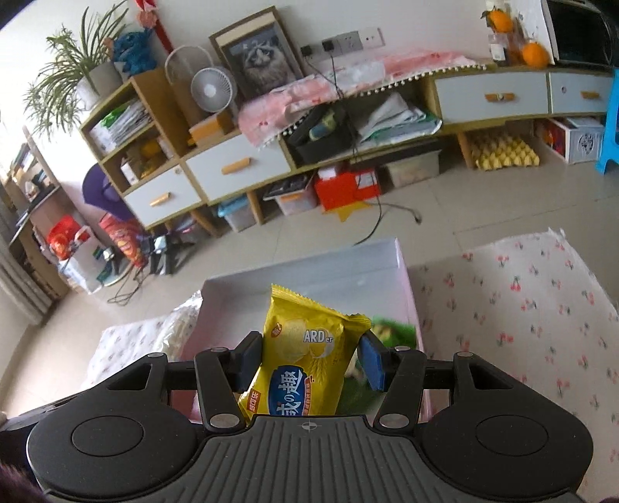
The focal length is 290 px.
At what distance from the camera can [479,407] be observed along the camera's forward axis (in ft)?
0.18

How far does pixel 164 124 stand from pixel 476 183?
1.17 m

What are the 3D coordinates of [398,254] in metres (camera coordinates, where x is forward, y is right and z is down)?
(0.308, 0.097, -0.013)

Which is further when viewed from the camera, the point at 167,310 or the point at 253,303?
the point at 167,310

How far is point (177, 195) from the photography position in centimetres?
107.6

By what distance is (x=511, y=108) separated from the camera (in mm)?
711

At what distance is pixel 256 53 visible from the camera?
891 millimetres

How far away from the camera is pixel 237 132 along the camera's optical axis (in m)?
0.89

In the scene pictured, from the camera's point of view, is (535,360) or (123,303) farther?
(123,303)

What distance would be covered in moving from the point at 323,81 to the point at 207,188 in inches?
23.20

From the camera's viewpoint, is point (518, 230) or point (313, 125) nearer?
point (518, 230)

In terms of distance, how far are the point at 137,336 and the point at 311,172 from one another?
0.83 m

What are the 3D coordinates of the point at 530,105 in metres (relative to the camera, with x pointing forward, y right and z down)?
(0.683, 0.784, -0.575)

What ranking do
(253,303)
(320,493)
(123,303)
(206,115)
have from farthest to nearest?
(123,303) → (206,115) → (253,303) → (320,493)

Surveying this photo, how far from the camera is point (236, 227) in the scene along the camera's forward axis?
122.1 centimetres

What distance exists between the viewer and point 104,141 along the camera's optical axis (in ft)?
2.99

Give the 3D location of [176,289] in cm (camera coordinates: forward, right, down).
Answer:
(111.5, -56.0, 9.4)

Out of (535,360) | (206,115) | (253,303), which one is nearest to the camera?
(535,360)

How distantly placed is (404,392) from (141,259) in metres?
1.59

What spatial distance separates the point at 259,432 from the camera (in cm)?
5.5

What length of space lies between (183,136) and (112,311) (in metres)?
0.94

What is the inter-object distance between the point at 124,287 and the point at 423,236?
145.6 centimetres

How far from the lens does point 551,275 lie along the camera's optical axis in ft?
0.75
